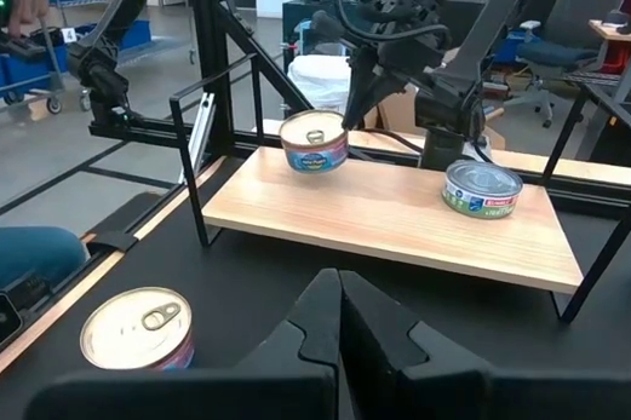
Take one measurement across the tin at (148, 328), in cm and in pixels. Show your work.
Actual span ≈ 8.7 cm
Edges: (82, 328), (190, 328)
Apparent span = 190 - 82 = 108 px
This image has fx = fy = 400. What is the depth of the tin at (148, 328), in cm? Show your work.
Depth = focal length * actual span / apparent span = 400 * 8.7 / 108 = 32.2 cm
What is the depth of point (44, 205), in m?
2.089
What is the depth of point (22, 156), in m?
2.577
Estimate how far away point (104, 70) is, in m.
0.688
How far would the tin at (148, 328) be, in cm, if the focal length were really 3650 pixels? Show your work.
Depth = focal length * actual span / apparent span = 3650 * 8.7 / 108 = 294.0 cm
